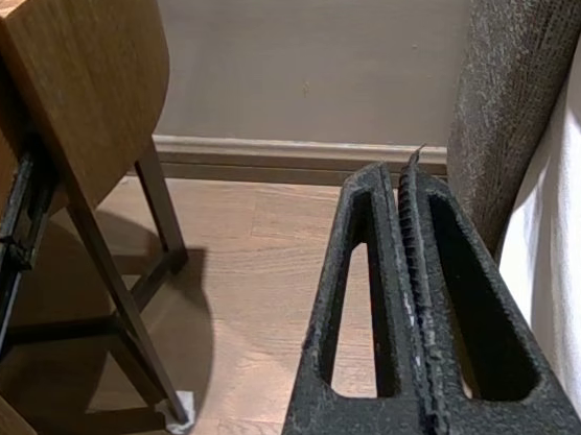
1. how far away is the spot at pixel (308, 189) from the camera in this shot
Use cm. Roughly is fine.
Around 85 cm.
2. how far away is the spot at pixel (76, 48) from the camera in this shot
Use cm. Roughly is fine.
Around 30 cm.
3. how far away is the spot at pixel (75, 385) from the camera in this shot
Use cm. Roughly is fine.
Around 73 cm.
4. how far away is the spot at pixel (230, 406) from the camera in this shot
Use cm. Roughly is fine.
Around 69 cm.
